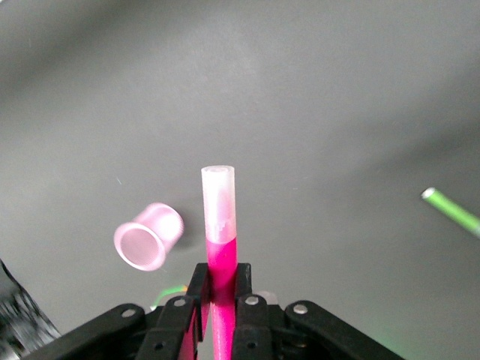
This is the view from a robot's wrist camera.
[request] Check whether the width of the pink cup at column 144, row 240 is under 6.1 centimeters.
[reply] no
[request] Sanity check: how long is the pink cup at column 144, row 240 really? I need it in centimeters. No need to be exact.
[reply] Approximately 13 centimeters.
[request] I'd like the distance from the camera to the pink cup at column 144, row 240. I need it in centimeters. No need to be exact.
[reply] That's 57 centimeters.
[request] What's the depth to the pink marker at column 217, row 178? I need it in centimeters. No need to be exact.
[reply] Looks like 14 centimeters.
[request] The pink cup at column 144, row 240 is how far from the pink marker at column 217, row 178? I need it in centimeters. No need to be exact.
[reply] Estimated: 48 centimeters.
